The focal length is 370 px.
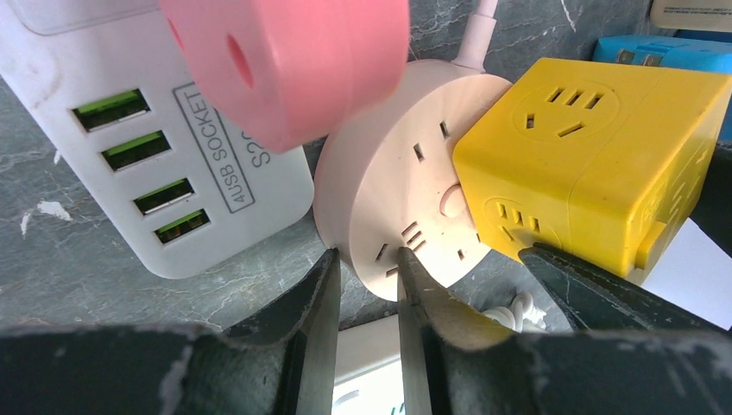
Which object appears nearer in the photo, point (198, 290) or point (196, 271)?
point (196, 271)

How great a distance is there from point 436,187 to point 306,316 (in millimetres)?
79

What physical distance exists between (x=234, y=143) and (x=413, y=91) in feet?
0.203

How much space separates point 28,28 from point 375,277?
0.382 feet

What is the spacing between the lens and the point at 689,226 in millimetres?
501

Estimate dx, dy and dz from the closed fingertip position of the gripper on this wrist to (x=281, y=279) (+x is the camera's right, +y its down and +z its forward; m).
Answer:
(-0.036, 0.011, 0.008)

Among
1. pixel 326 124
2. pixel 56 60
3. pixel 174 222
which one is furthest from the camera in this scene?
pixel 174 222

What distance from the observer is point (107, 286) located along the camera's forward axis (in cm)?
11.8

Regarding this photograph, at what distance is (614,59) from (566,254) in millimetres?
148

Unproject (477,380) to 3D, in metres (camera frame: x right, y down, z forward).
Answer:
(0.013, 0.022, 0.047)

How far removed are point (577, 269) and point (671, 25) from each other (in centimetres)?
21.4

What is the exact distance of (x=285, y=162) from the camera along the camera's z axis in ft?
0.332

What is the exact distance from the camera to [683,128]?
9.8 cm

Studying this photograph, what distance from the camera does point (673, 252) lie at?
20.65 inches

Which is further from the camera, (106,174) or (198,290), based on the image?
(198,290)

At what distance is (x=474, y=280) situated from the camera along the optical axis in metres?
0.255

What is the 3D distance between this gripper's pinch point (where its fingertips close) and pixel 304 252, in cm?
2.8

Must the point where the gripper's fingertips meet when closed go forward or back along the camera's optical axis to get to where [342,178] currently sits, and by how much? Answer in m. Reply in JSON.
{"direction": "back", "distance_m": 0.021}

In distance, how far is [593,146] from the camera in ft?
0.349

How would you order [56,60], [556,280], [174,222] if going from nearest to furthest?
[56,60], [174,222], [556,280]

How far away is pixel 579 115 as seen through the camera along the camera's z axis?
116mm

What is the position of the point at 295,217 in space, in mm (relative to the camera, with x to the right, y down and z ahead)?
(-23, 3, 111)

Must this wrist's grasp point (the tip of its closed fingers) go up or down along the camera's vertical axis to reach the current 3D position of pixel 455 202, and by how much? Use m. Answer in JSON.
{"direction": "up", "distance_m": 0.021}

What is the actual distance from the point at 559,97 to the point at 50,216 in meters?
0.158

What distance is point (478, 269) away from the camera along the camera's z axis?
9.90 inches

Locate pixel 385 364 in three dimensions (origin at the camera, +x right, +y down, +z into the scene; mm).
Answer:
(6, 74, 178)

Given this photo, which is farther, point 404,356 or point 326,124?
point 404,356
